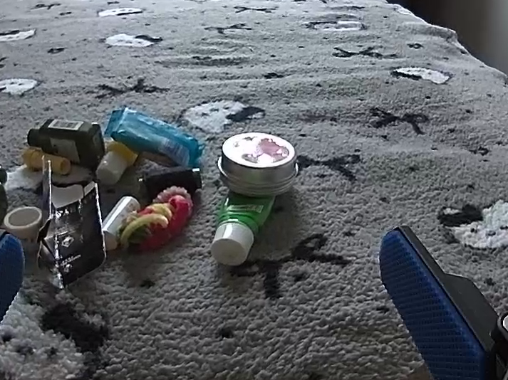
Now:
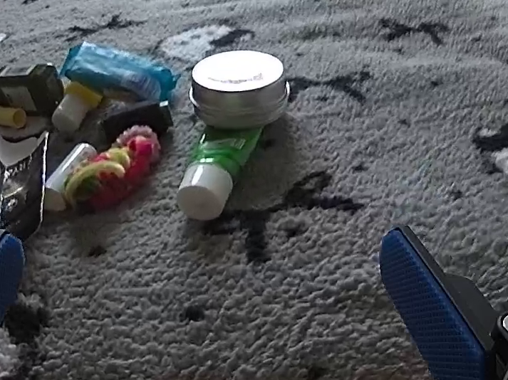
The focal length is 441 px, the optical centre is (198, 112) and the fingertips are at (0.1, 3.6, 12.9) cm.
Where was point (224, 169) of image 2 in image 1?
[248, 227]
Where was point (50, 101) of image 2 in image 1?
[92, 155]
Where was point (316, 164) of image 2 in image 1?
[316, 228]
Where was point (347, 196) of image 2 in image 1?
[338, 254]
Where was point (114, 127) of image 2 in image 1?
[154, 185]
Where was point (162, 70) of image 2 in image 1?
[191, 139]
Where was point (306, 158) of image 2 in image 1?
[308, 223]
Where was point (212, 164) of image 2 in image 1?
[239, 223]
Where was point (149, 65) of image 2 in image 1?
[180, 134]
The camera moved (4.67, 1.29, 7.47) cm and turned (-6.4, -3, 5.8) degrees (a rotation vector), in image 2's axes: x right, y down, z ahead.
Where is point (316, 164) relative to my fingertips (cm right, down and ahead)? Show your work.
In image 1: (316, 228)
Lens distortion: too large to triangulate
Estimated depth ~ 26.9 cm
Right of the camera ~ 7.5 cm
Down from the camera ~ 3.3 cm
Offset = (right, down, depth) - fingertips = (7.5, 3.3, 26.9) - (0.1, 3.6, 12.9) = (7.4, -0.3, 14.0) cm
Would closing now pinch that exact spot? no
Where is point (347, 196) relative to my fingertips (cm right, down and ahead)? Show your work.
In image 1: (338, 254)
Lens distortion: too large to triangulate
Estimated depth ~ 24.0 cm
Right of the camera ~ 8.6 cm
Down from the camera ~ 4.8 cm
Offset = (right, down, depth) - fingertips = (8.6, 4.8, 24.0) - (0.1, 3.6, 12.9) = (8.5, 1.2, 11.1) cm
Would closing now pinch that exact spot? no
